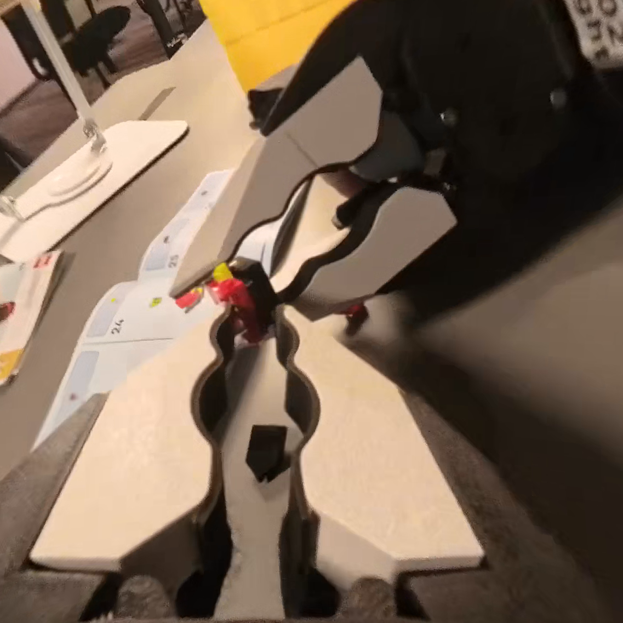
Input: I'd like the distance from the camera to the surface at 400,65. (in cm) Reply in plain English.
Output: Its depth is about 16.1 centimetres.
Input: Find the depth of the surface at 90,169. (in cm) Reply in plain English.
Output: I'd estimate 44.8 centimetres.
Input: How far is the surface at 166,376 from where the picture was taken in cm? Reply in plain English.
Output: 9.6 centimetres or so.
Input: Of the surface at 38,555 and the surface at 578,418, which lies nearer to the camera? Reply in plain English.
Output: The surface at 38,555.
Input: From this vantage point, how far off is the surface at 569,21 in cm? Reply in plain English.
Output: Roughly 16.6 centimetres.
